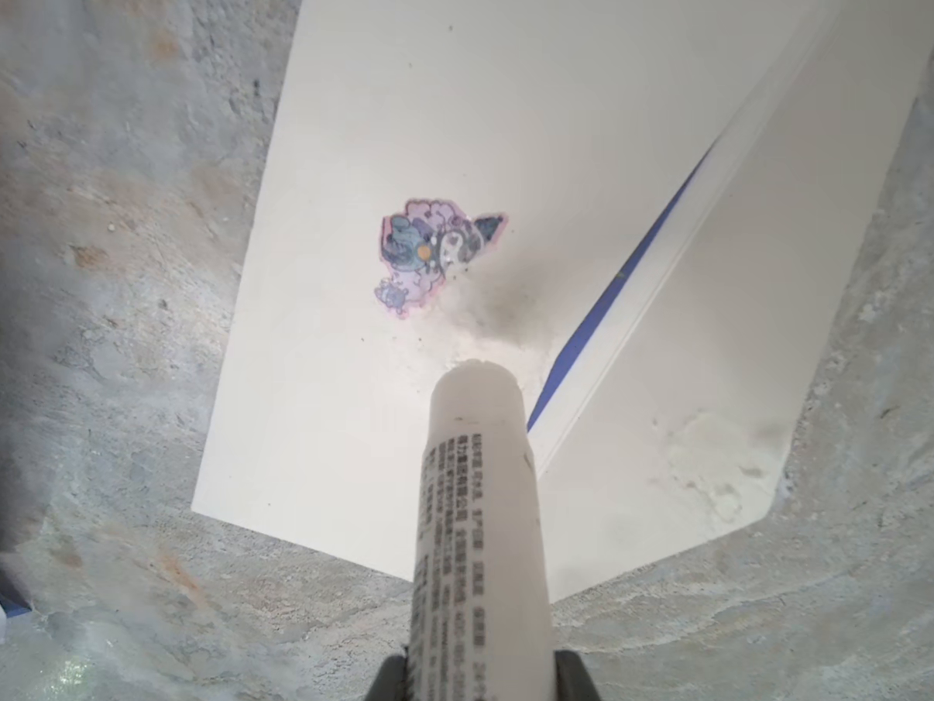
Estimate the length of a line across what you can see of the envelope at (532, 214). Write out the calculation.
Physical span ≈ 16.5 cm
Edges: (267, 155), (847, 284)
Span in pixels = √((847 - 267)² + (284 - 155)²) = 594 px
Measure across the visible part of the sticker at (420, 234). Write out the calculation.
Physical span ≈ 2.0 cm
Edges: (400, 212), (452, 269)
Span in pixels = √((452 - 400)² + (269 - 212)²) = 77 px
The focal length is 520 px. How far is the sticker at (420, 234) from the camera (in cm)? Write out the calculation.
Depth = focal length · physical span / span in pixels = 520 · 2.0 / 77 = 13.5 cm
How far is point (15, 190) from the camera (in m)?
0.137
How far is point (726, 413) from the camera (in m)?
0.173
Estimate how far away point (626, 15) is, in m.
0.118
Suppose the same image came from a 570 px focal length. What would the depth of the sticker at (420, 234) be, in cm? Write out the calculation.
Depth = focal length · physical span / span in pixels = 570 · 2.0 / 77 = 14.8 cm
